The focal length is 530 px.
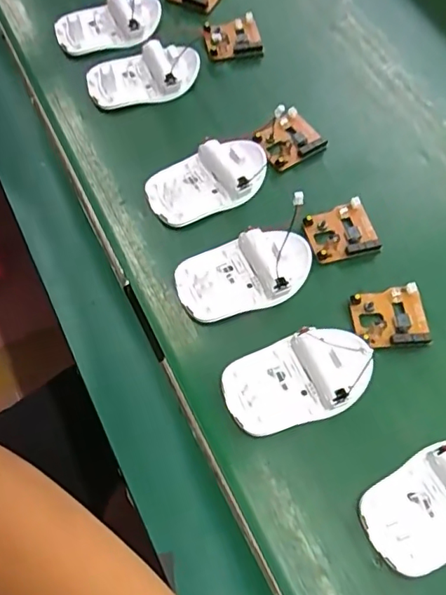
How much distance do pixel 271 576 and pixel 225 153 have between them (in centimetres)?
30.5

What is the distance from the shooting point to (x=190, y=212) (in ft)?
1.365

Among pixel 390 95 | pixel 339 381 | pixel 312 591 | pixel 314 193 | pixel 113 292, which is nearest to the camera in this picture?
pixel 312 591

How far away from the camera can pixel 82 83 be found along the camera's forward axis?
47.8cm

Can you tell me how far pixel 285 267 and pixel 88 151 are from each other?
206 millimetres

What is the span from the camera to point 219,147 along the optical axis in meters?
0.430

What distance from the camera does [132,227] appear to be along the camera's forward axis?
0.411 metres

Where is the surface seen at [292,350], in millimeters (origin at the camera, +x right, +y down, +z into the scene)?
(46, 36, 361)

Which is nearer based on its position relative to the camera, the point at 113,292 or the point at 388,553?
the point at 388,553

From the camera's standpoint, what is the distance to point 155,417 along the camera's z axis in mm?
347

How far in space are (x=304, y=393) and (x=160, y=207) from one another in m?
0.179

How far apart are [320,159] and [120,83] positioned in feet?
0.600

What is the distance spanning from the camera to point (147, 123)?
482mm

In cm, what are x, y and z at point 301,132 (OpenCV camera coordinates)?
(6.3, -13.4, 45.6)

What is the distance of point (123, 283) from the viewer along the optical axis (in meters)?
0.391

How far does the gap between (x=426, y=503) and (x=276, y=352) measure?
0.421 ft

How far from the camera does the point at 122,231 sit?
0.407 meters

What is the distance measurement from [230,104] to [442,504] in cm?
37.7

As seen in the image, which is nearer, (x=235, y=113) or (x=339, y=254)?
(x=339, y=254)

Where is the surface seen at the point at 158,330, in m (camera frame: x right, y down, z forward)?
(-0.046, 0.024, 0.373)

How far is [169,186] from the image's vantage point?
1.342 feet

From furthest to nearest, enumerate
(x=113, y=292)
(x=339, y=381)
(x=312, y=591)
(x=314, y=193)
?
1. (x=314, y=193)
2. (x=113, y=292)
3. (x=339, y=381)
4. (x=312, y=591)

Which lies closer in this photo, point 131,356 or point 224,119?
point 131,356
